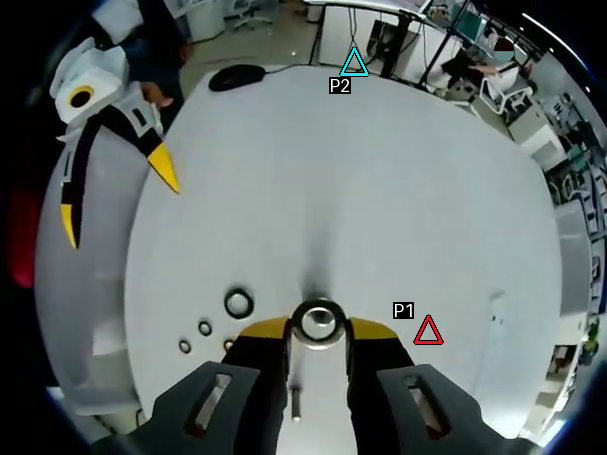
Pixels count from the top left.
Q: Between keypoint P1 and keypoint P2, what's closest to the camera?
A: keypoint P1
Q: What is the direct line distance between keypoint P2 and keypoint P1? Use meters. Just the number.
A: 2.080
